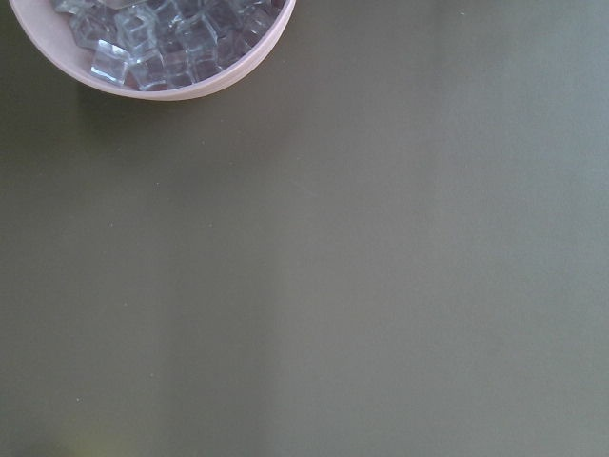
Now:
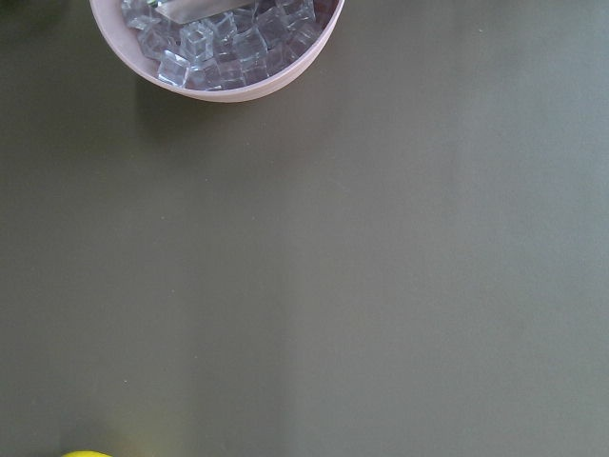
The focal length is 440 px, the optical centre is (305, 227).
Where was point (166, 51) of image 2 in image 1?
[100, 41]
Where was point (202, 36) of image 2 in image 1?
[142, 23]
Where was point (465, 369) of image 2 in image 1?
[438, 387]
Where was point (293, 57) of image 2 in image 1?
[245, 48]
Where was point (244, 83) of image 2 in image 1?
[191, 78]
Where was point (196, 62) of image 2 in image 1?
[136, 53]
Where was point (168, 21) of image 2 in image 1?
[103, 6]
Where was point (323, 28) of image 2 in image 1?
[279, 14]
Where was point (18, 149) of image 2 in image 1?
out of view
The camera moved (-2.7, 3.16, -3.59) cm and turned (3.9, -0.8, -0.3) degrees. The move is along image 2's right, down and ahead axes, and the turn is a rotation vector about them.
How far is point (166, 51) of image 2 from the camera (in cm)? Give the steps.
In image 1: (100, 41)
Lens distortion: small
With the camera's turn undone = (100, 41) rotated by (-3.9, 0.8, 0.3) degrees = (113, 75)
Disparity in x = 113 - 166 = -53 px
Pixels from centre = 113 - 305 = -192 px
Depth = (focal length * move right - pixels from centre * move ahead) / disparity = (440 * (-2.7) - (-192) * (-3.59)) / (-53) = (-1188 - 689.28) / (-53) = -1877.28 / (-53) = 35.4 cm
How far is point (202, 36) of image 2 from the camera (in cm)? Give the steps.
In image 1: (142, 23)
Lens distortion: small
With the camera's turn undone = (142, 23) rotated by (-3.9, 0.8, 0.3) degrees = (154, 58)
Disparity in x = 154 - 202 = -48 px
Pixels from centre = 154 - 305 = -151 px
Depth = (focal length * move right - pixels from centre * move ahead) / disparity = (440 * (-2.7) - (-151) * (-3.59)) / (-48) = (-1188 - 542.09) / (-48) = -1730.09 / (-48) = 36.0 cm
